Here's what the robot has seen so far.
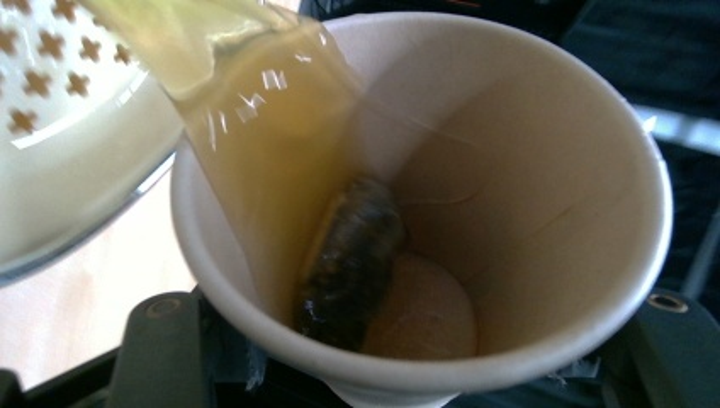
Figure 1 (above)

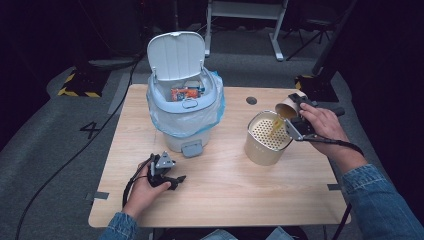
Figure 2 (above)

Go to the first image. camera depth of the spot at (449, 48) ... 9.2 centimetres.
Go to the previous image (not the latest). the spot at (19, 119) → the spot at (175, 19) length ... 5.0 centimetres.
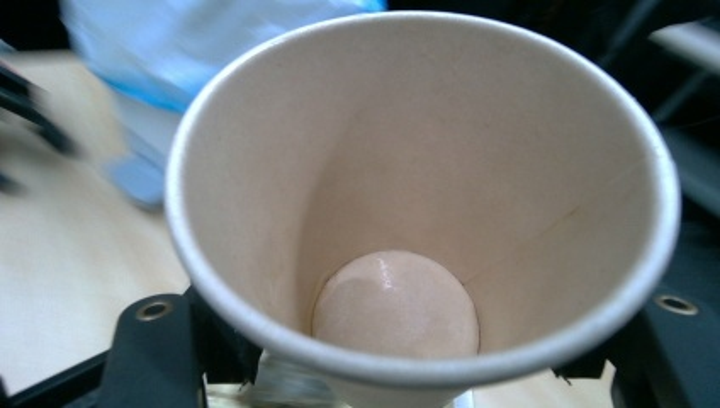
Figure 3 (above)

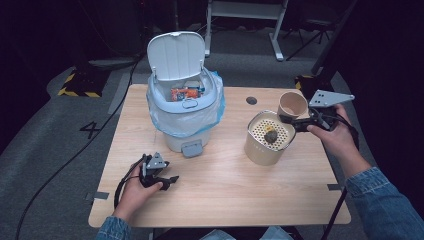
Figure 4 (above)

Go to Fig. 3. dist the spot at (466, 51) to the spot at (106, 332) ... 32.6 centimetres.
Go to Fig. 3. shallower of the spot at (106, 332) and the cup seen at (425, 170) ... The cup seen at (425, 170).
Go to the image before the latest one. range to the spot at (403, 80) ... 9.7 centimetres.
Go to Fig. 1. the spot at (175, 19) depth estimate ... 10.9 centimetres.
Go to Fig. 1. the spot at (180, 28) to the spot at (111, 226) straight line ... 21.2 centimetres.
